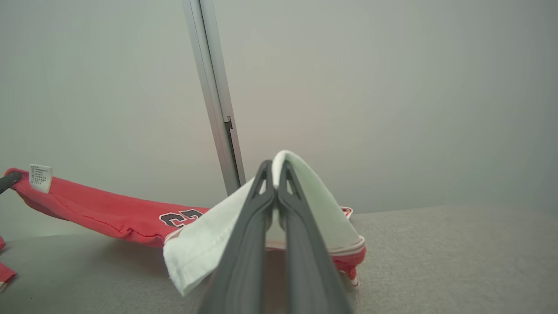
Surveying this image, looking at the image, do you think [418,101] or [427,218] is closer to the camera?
[427,218]

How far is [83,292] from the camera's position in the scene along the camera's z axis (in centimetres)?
25.7

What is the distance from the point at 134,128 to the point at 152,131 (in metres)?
0.054

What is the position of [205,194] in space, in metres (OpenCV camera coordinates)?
(-0.214, 0.119, 0.634)

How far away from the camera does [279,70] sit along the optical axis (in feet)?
1.654

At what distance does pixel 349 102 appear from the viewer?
511 millimetres

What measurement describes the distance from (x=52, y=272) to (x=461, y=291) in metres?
0.534

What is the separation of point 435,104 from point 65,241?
2.703ft

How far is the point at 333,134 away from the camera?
542 mm

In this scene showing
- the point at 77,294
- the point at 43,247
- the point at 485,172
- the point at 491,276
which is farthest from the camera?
the point at 485,172

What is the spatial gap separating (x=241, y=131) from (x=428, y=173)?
499mm

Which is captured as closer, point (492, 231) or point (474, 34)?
point (492, 231)

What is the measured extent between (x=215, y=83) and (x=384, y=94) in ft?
1.345

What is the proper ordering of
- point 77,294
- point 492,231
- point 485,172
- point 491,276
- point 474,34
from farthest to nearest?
point 485,172, point 474,34, point 492,231, point 77,294, point 491,276

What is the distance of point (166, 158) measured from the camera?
603 millimetres

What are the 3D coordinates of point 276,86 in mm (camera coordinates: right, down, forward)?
(-3, -164, 517)

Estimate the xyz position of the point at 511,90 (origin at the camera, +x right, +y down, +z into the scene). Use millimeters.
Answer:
(531, -144, 456)

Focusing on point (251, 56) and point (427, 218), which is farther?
point (251, 56)

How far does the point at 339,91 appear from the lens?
50.5cm

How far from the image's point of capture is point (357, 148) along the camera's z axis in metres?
0.547

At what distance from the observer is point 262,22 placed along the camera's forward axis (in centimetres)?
47.4

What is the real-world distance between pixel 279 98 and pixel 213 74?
174 millimetres

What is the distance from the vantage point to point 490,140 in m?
0.497
